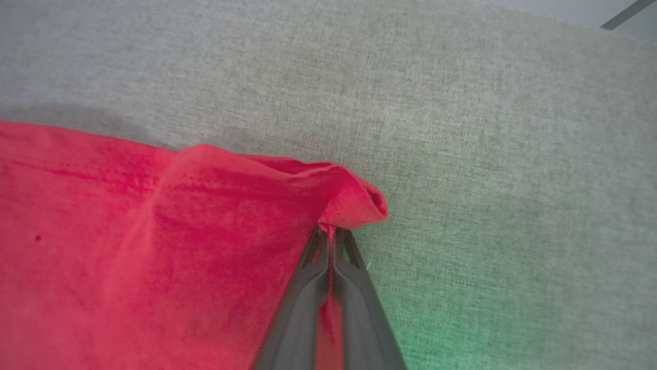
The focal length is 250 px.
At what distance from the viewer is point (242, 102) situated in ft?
0.38

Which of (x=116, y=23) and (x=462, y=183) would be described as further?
(x=116, y=23)

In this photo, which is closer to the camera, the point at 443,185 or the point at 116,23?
the point at 443,185

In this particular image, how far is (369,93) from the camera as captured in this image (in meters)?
0.12

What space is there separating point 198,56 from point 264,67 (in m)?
0.03

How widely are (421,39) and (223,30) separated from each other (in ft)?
0.33

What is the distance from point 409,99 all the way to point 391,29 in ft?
0.13

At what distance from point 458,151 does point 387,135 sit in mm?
31

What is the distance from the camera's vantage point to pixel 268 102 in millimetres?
117

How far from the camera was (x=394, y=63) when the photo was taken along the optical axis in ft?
0.39

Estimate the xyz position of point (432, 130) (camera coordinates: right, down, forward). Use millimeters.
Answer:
(46, -33, 112)

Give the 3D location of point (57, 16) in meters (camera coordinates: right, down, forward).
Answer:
(-0.157, -0.109, 0.133)

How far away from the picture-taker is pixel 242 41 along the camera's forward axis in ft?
0.41

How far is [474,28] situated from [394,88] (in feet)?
0.17

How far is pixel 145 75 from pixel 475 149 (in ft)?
0.51

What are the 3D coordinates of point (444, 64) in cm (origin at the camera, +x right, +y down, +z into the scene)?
(5.5, -6.6, 11.7)

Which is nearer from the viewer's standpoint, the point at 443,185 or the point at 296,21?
the point at 443,185

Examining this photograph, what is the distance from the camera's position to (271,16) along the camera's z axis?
5.10 inches

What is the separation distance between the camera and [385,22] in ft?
0.40

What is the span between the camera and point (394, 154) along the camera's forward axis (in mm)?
110

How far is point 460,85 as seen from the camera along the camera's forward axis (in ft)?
0.38
